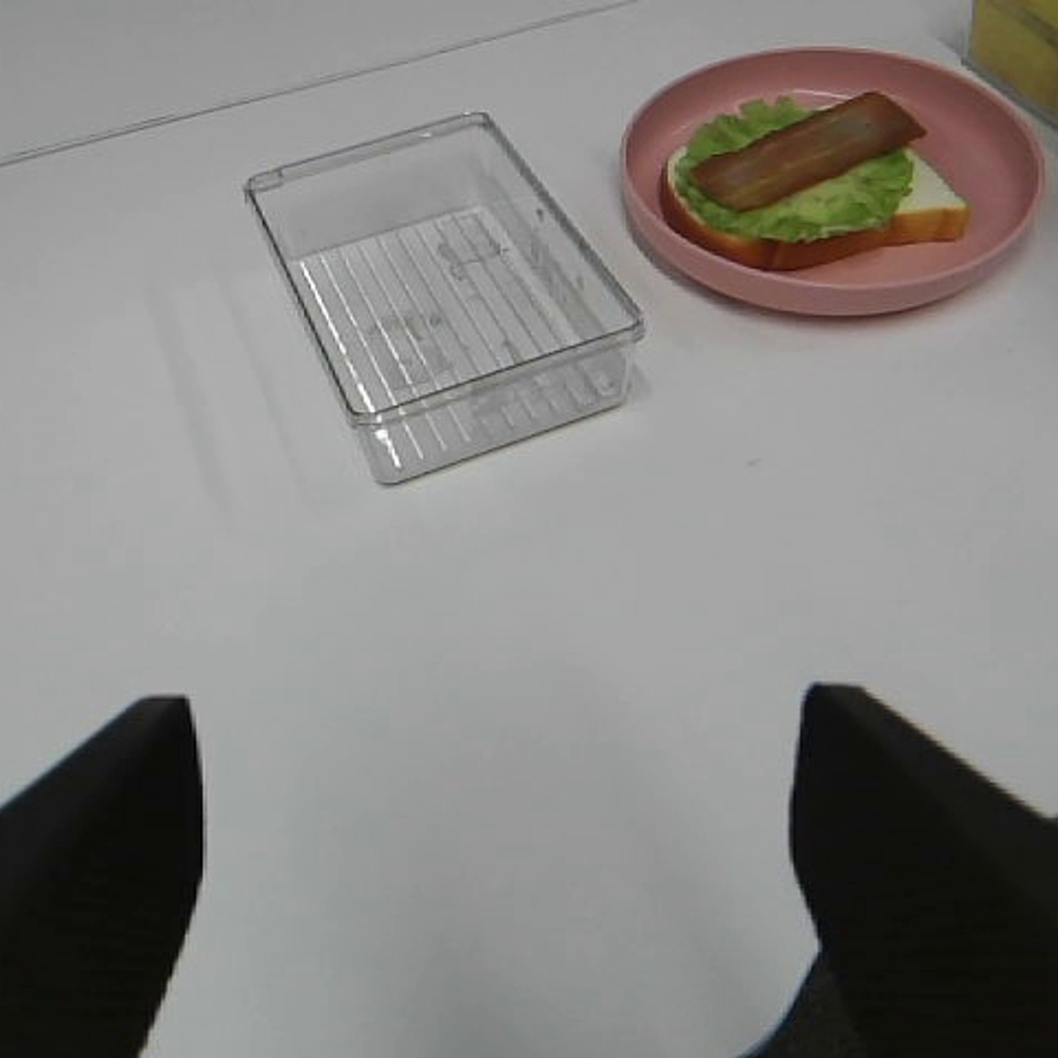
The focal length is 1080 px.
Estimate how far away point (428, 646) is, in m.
0.419
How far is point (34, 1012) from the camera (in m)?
0.080
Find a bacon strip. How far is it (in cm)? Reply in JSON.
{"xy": [816, 148], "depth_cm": 55.4}
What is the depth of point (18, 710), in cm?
41.1
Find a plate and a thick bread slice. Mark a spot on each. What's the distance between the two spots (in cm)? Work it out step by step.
Plate: pixel (977, 142), depth ≈ 57.6 cm
Thick bread slice: pixel (933, 214), depth ≈ 53.6 cm
Gap in the image plane ≈ 6.2 cm
Depth gap = 57.6 − 53.6 = 4.0 cm
Straight-line distance = √(gap in the image plane² + depth gap²) = √(6.2² + 4.0²) = 7.4 cm
